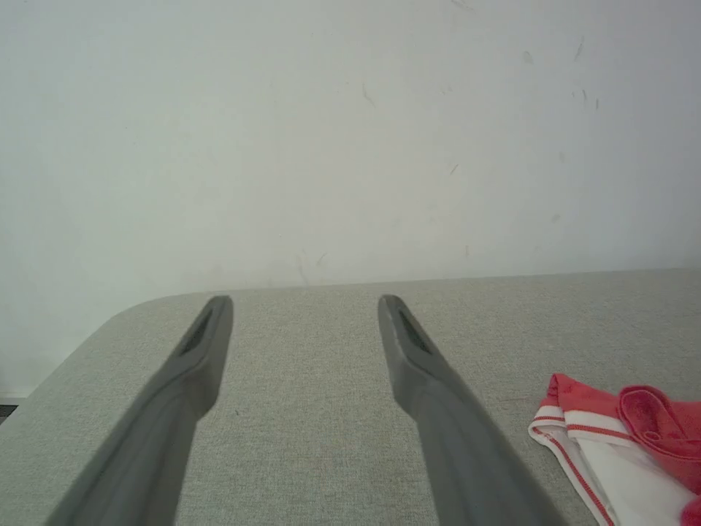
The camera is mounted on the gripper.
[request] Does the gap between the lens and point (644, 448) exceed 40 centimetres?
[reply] No.
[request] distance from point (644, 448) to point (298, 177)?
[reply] 44.0 centimetres.
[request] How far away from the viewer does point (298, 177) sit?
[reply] 50.2 centimetres.
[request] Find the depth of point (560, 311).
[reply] 35.7 centimetres.
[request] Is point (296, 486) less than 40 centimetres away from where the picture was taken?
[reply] Yes.
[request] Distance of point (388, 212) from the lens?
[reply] 53.0 centimetres.
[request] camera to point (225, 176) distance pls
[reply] 49.9 centimetres.
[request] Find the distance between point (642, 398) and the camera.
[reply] 21.9 centimetres.
